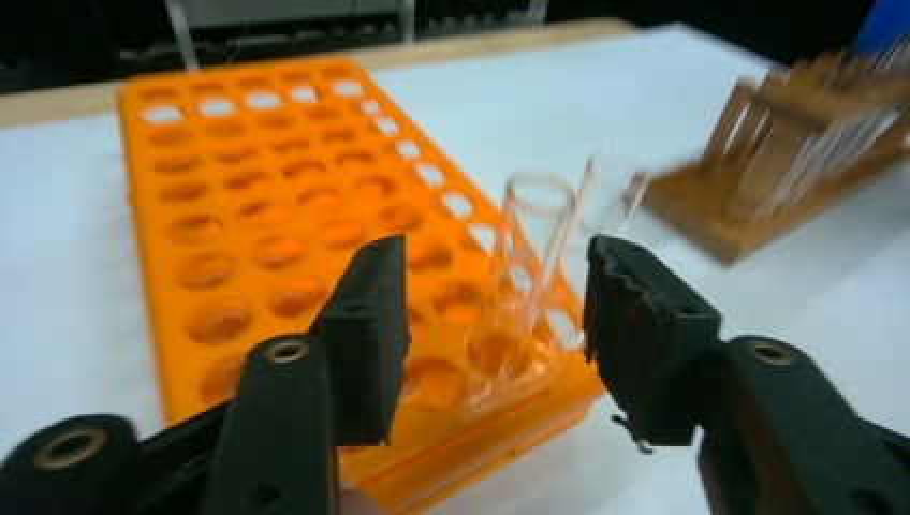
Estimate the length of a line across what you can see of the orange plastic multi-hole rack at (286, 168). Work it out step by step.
Actual span: about 12.9 cm
Edges: (159, 369), (469, 181)
Apparent span = sqrt((469 - 159)^2 + (369 - 181)^2) = 363 px
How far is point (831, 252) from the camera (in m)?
0.266
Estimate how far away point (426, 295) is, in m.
0.151
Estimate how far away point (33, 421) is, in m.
0.157
